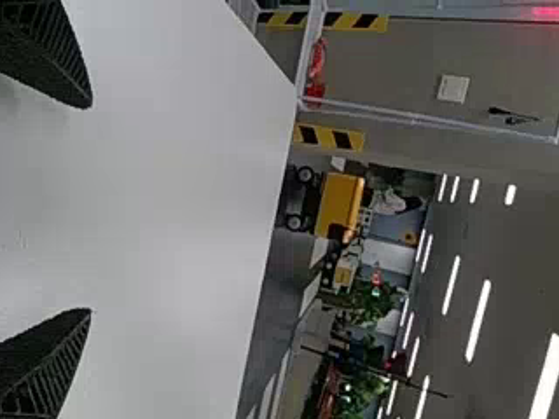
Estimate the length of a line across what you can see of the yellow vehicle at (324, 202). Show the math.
Physical span ≈ 70.3 cm
Opposite edges: (318, 237), (330, 173)
Span in pixels = √((330 - 318)² + (237 - 173)²) = 65 px
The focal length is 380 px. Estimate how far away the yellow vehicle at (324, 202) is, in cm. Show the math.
Depth = focal length · physical span / span in pixels = 380 · 70.3 / 65 = 411.0 cm
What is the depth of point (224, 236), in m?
0.43
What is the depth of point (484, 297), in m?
5.58
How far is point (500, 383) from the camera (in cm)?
444.1
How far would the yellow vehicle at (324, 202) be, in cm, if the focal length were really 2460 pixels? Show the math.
Depth = focal length · physical span / span in pixels = 2460 · 70.3 / 65 = 2660.6 cm
